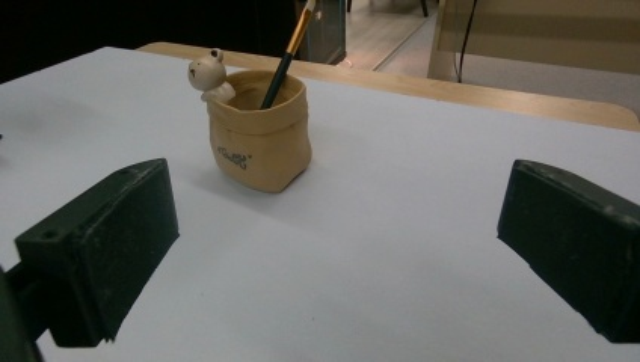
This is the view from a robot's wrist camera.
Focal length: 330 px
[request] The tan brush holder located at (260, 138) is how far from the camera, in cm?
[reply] 23.4 centimeters.
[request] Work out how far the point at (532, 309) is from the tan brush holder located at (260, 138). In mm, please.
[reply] 197 millimeters.
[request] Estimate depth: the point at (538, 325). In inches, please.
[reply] 6.9 inches.
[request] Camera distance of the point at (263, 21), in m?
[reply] 1.398 meters.
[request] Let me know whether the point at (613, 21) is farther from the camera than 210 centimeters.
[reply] No.
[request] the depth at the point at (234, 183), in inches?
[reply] 11.2 inches.
